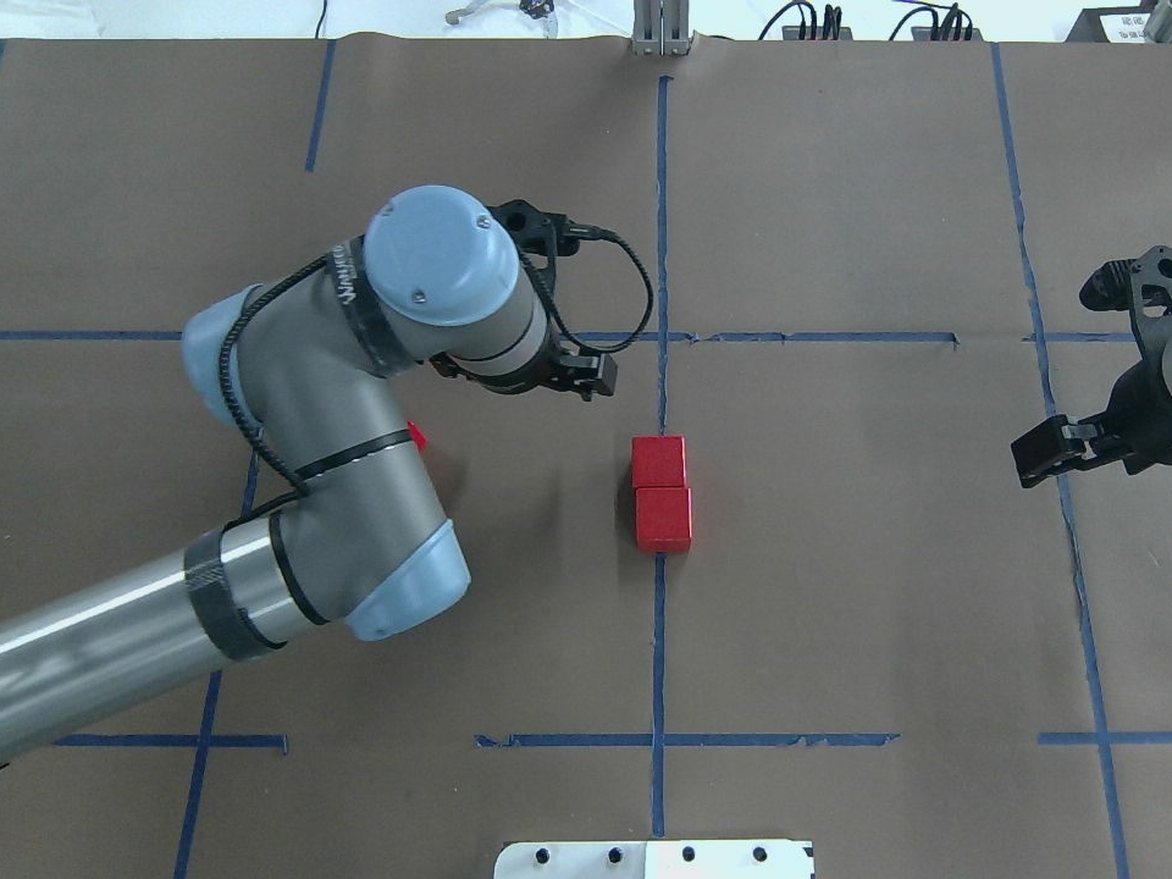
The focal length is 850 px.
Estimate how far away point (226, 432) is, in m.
0.856
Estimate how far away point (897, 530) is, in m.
0.823
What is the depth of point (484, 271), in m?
0.469
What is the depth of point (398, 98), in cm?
100.5
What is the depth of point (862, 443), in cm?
85.5
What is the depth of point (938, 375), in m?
0.890
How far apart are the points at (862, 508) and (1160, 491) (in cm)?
30.1
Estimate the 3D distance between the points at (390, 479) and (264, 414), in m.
0.082
